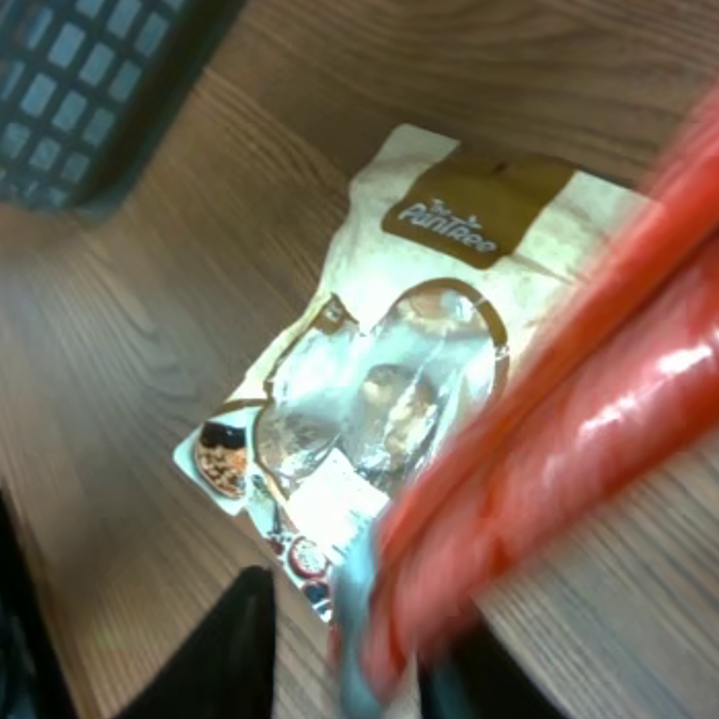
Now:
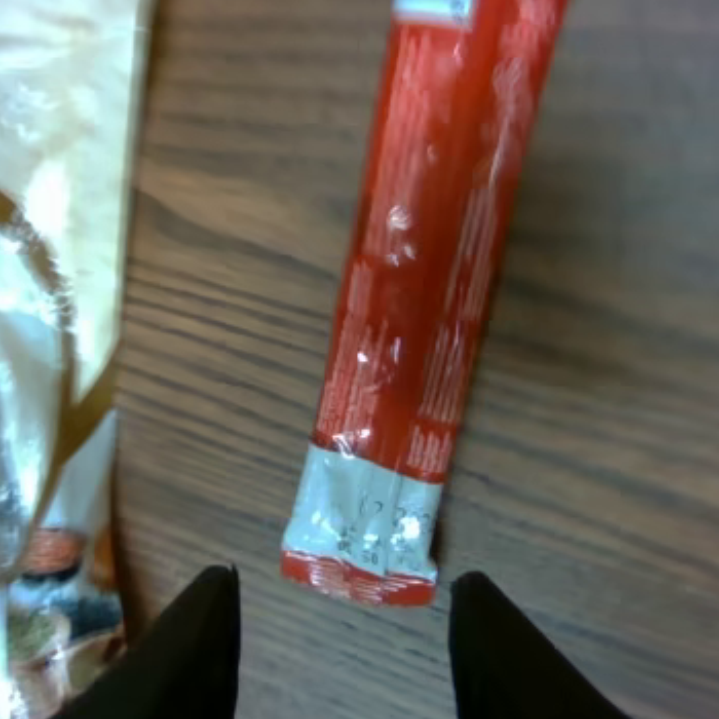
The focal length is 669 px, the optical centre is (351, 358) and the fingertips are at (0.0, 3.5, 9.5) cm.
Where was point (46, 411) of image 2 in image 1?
[457, 433]
